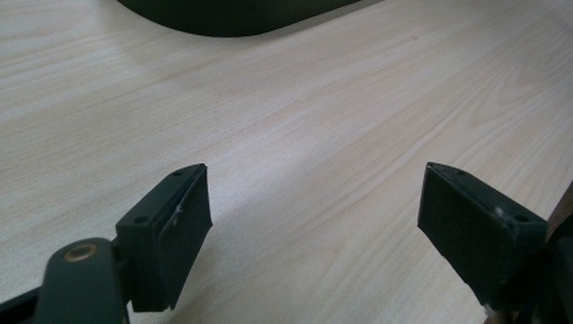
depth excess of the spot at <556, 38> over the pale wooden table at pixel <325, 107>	12 centimeters
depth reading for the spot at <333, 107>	18 centimeters
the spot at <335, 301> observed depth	13 centimeters
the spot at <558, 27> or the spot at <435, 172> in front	the spot at <435, 172>
